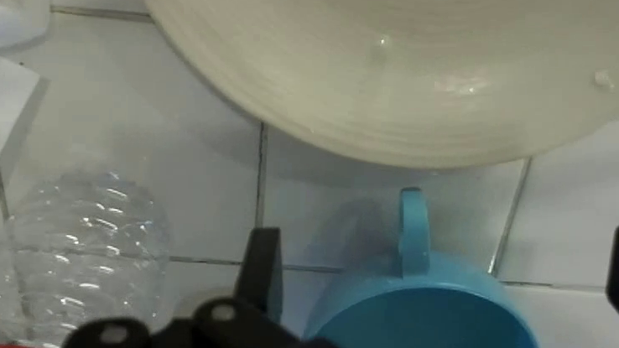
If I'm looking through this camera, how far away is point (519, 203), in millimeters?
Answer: ~265 mm.
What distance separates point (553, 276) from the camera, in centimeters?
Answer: ~28.4 cm.
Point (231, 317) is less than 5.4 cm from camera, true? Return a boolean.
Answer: False
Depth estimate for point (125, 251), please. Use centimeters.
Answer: ~23.6 cm.
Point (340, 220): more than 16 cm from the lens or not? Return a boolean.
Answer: True
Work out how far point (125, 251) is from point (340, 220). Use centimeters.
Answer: ~9.1 cm.
